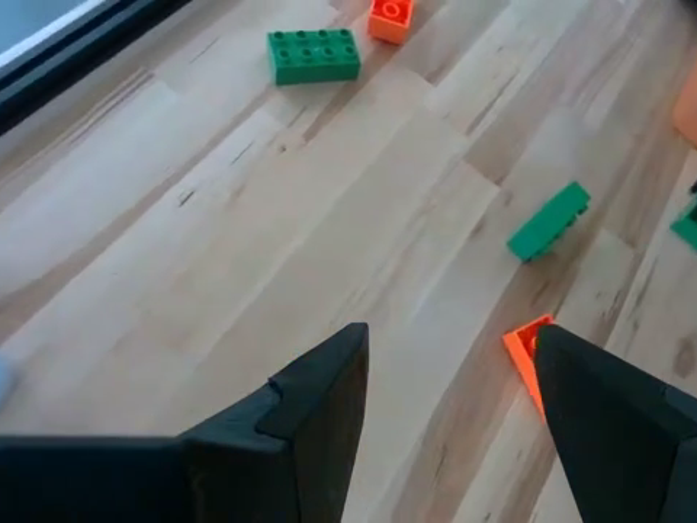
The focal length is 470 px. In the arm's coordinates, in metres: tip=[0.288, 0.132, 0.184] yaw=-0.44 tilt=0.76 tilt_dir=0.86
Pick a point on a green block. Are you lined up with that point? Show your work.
Green block: pixel (312, 55)
Spot straight below the gripper: (353, 413)
Error right in the image ≈ -0.046 m
Error up in the image ≈ 0.249 m
Image right, in the arm's axes = (cos(yaw), sin(yaw)) = (cos(-0.44), sin(-0.44)) = (0.905, -0.426)
Image up, in the arm's axes = (-sin(yaw), cos(yaw)) = (0.426, 0.905)
Move = error right × image right + error up × image up = -0.046 × (0.905, -0.426) + 0.249 × (0.426, 0.905) = (0.064, 0.245) m
Target = tip + move = (0.288, 0.132) + (0.064, 0.245) = (0.352, 0.377) m
Length of the move = √(0.064² + 0.245²) = 0.253 m
Lined up (within 0.02 m)? 0.253 ≥ 0.02, so no
